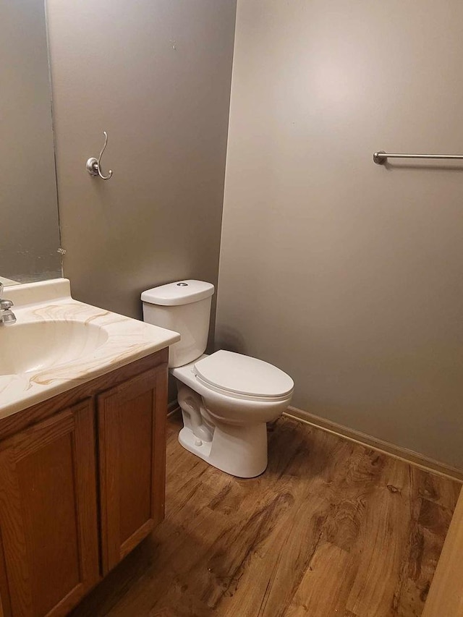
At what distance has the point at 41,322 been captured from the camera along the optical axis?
1163 millimetres

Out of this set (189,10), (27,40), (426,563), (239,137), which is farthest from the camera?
(239,137)

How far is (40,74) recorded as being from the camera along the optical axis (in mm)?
1184

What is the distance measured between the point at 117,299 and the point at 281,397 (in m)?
0.80

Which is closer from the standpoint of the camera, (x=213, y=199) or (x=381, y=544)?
(x=381, y=544)

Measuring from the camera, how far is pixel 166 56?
158 cm

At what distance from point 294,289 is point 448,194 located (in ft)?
2.69

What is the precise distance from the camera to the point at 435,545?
1452mm

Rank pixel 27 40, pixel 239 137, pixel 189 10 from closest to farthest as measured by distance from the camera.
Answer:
pixel 27 40 → pixel 189 10 → pixel 239 137

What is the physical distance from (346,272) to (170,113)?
109 centimetres

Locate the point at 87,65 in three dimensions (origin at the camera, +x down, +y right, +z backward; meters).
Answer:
(-0.82, -0.49, -1.30)

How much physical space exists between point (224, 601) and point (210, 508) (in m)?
0.37

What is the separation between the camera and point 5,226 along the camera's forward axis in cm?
122

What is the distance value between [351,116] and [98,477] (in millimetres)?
1739

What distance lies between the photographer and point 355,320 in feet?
6.25

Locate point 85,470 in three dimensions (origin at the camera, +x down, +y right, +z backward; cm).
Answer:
(40, -36, -94)

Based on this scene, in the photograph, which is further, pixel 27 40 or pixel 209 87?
pixel 209 87

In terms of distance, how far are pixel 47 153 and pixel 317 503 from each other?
66.0 inches

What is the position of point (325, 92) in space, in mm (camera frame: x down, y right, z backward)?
(-994, 435, -1762)

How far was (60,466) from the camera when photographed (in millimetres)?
878

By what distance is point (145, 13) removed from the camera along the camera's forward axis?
144 centimetres

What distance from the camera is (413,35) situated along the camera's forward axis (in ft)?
5.06

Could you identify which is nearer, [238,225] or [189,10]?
[189,10]
